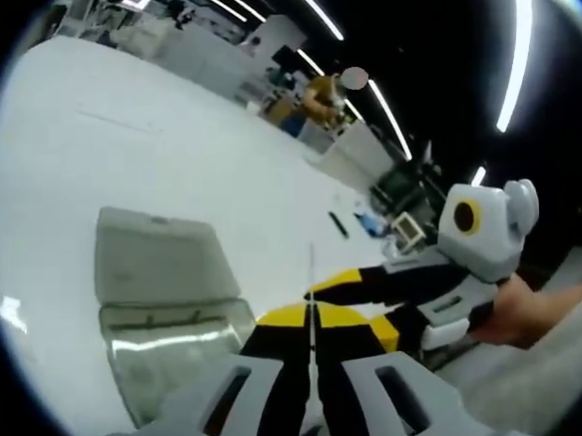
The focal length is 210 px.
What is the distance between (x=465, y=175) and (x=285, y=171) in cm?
443.7

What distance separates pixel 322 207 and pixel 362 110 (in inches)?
174.19

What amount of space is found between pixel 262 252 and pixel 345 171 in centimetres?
108.5

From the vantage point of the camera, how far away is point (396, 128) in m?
4.04

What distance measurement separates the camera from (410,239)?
1091 millimetres

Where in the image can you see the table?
[130, 130]

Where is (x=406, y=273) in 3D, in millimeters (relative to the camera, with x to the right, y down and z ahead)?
(92, 46, 147)

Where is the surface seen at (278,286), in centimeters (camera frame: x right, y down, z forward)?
(-2.3, 11.5, 34.1)

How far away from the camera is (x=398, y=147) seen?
14.408 ft

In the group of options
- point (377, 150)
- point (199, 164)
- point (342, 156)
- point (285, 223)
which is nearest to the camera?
point (199, 164)

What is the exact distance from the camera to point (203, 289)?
0.707ft

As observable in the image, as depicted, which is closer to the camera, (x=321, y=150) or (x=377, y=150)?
(x=377, y=150)

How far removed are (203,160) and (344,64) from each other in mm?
4597

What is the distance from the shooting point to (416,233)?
1094 mm

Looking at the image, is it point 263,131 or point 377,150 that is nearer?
point 263,131

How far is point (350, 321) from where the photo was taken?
82 mm

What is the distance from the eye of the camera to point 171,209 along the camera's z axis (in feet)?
0.96

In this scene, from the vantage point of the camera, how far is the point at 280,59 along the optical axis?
119.89 inches
